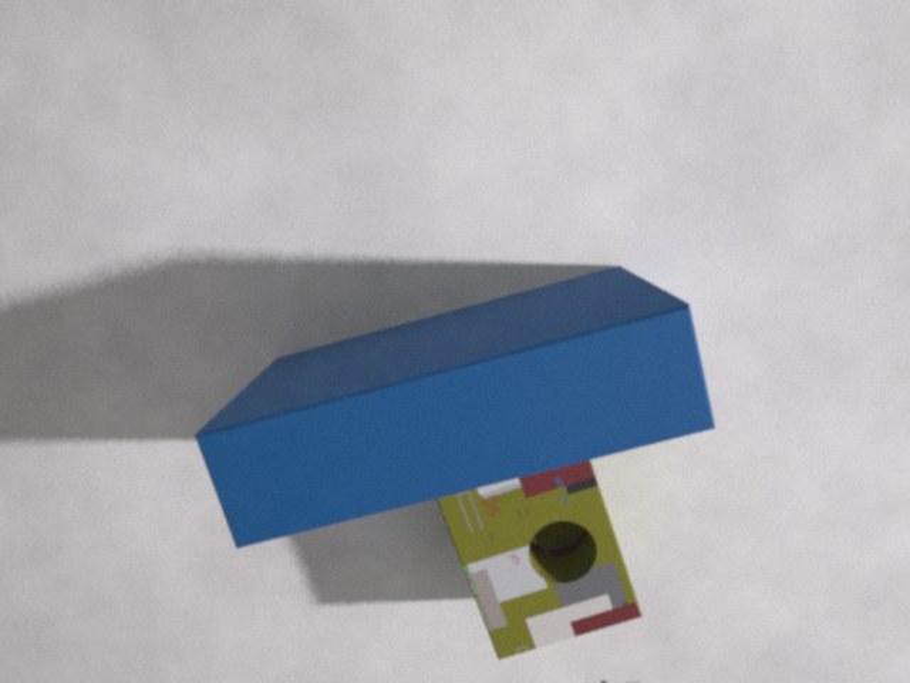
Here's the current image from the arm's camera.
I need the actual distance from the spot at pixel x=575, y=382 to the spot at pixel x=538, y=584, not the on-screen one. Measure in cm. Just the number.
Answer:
8.6
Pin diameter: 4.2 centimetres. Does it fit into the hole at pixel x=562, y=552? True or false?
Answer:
False.
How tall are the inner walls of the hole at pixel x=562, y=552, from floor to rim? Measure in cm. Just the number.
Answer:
2.1
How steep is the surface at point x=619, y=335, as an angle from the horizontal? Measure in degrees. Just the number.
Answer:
1
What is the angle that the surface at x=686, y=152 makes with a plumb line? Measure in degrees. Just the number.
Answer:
90
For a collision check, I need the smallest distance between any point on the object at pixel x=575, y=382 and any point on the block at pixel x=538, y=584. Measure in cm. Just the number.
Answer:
0.6
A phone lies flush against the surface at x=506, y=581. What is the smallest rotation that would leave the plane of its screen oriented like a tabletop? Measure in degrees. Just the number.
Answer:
0
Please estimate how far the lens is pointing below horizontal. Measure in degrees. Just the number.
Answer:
78
